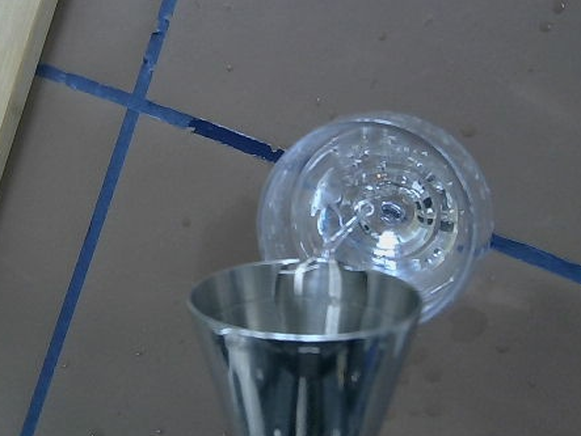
in the picture how much farther away pixel (x=29, y=164) is than pixel (x=514, y=79)
Answer in centimeters. Leave out the unit.

8.1

Looking at this photo, what's the depth of pixel (x=188, y=80), in centimeters? Leave out the unit.

39.7

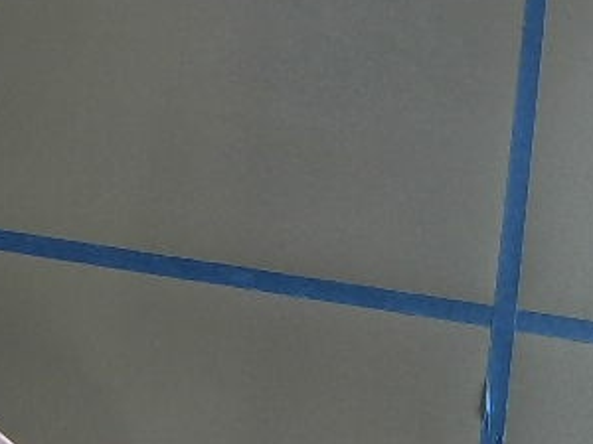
Looking at this photo, what's the depth of pixel (x=390, y=362), in centimeters? Leave out the unit.

41.0

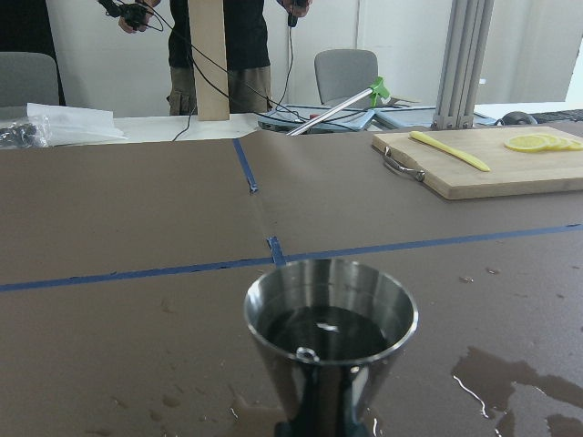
Looking at this photo, what's the depth of pixel (x=8, y=85), in centimeters? Leave out the unit.

198.4

